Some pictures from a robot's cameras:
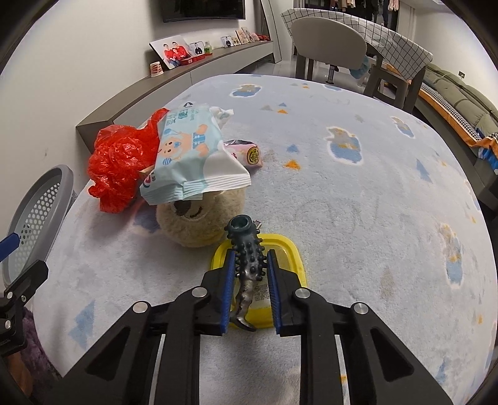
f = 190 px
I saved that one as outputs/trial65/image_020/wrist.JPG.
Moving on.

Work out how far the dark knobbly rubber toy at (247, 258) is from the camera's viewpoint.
around 110 mm
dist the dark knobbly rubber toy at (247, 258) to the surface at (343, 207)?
around 117 mm
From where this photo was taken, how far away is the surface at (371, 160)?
around 214 mm
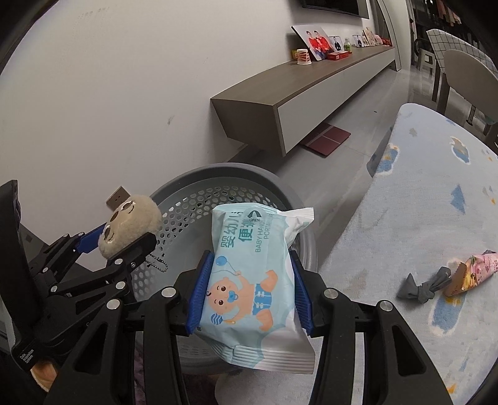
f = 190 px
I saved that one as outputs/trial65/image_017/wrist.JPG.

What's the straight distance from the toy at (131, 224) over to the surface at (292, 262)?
around 136 mm
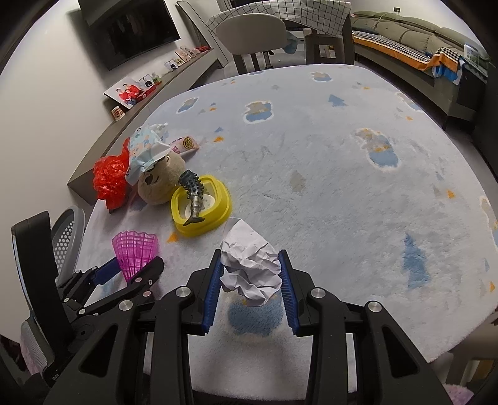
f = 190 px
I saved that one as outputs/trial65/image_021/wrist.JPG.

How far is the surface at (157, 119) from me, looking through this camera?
around 438 mm
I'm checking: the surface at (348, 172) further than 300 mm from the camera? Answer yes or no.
no
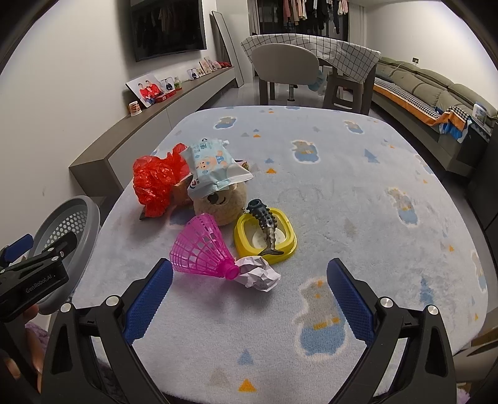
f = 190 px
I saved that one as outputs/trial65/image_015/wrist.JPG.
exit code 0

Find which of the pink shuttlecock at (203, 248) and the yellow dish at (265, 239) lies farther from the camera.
the yellow dish
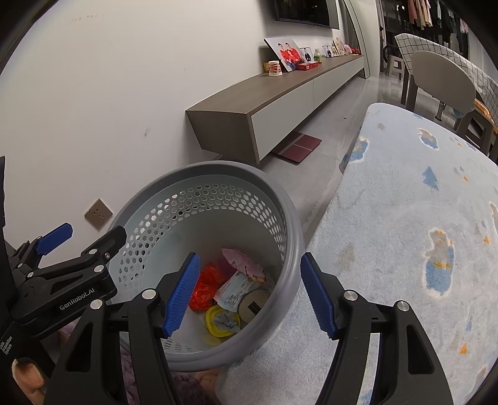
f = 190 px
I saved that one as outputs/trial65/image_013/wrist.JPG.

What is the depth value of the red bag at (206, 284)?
around 372 mm
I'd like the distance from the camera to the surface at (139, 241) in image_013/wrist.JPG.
around 273 mm
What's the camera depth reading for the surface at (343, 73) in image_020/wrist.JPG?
around 2262 mm
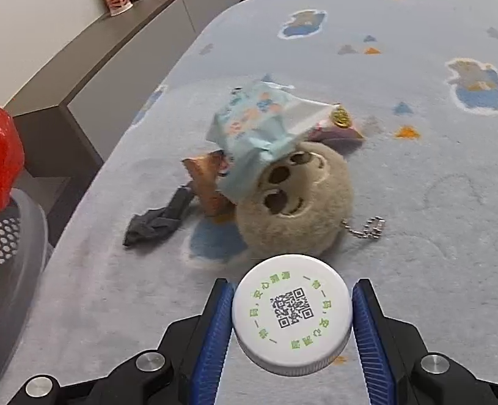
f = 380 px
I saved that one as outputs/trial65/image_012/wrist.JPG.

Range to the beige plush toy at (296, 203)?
around 197 mm
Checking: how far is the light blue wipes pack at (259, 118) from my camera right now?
around 193 mm
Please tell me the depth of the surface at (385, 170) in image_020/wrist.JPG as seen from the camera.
around 204 mm
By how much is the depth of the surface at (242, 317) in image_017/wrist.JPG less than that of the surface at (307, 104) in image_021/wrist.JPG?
221 mm
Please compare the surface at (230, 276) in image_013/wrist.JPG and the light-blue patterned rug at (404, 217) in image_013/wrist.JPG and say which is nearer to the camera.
the light-blue patterned rug at (404, 217) in image_013/wrist.JPG
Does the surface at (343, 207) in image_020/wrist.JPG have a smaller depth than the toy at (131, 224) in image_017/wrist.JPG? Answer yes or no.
no
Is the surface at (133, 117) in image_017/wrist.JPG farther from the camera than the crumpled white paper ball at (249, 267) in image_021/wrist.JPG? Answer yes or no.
yes
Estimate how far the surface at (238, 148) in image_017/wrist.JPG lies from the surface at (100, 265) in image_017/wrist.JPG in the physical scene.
around 840 mm
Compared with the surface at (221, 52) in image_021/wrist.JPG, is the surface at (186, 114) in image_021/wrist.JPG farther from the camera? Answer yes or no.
no
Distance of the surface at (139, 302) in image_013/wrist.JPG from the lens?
around 65 mm
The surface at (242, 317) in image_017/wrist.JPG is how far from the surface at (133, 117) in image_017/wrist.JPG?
around 674 mm
